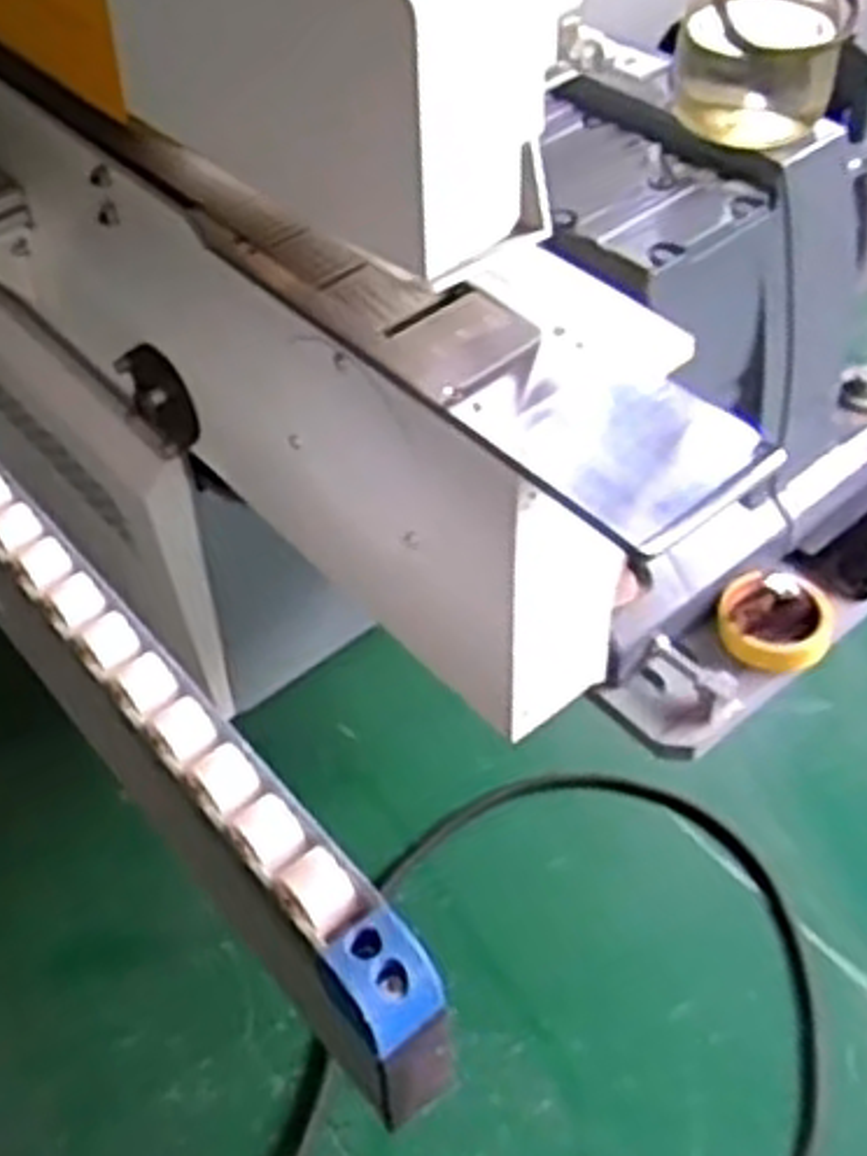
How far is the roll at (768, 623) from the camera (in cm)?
118.8
